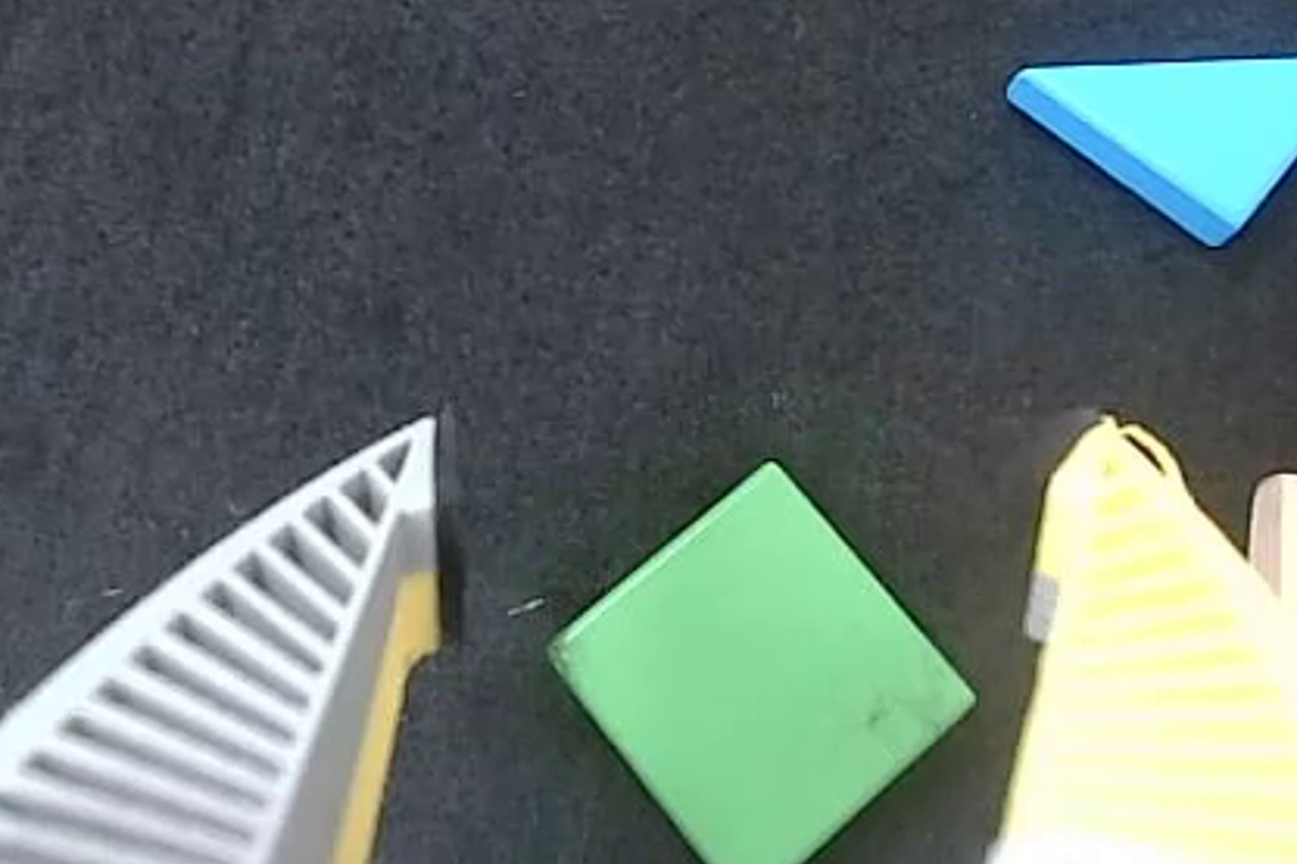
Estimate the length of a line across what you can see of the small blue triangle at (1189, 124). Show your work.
Actual size ≈ 2.4 cm
Edge pixels: (1188, 61), (1193, 236)
Size in the image = sqrt((1193 - 1188)^2 + (236 - 61)^2) = 175 px
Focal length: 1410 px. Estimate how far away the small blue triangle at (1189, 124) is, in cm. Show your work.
Depth = focal length * actual size / size in the image = 1410 * 2.4 / 175 = 19.3 cm
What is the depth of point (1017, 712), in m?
0.17
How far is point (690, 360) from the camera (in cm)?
18.3
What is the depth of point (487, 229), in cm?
19.1
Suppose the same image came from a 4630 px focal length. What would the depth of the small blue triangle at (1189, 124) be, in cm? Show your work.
Depth = focal length * actual size / size in the image = 4630 * 2.4 / 175 = 63.5 cm
